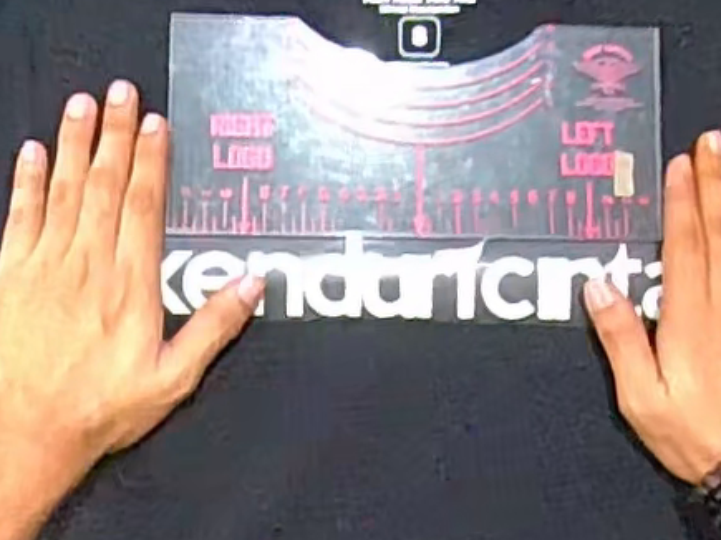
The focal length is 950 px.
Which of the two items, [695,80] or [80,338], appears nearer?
[80,338]

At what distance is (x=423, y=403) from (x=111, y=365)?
0.16m

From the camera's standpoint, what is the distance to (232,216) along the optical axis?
48.9cm

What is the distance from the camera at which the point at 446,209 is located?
494 millimetres

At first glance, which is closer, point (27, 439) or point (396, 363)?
point (27, 439)

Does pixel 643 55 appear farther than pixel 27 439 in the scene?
Yes

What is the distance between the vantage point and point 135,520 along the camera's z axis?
0.48 meters

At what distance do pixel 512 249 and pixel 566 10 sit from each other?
0.13 metres

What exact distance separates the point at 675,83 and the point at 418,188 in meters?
0.15

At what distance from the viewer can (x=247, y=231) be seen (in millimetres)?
491

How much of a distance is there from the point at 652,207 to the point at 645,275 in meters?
0.04

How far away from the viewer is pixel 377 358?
49.3 cm

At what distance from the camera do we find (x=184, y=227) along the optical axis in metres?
0.49

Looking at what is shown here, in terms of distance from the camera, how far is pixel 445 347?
1.624 feet

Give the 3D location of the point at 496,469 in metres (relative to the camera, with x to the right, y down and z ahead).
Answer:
(0.070, 0.103, 0.495)

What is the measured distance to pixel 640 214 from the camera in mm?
502

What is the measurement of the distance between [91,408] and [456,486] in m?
0.19

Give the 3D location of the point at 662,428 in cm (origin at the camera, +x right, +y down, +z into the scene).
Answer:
(14.8, 7.8, 46.7)

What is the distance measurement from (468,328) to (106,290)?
18.1 cm

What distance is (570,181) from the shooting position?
500 mm

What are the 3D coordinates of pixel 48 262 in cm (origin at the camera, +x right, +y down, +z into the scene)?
(-14.9, -0.4, 46.3)
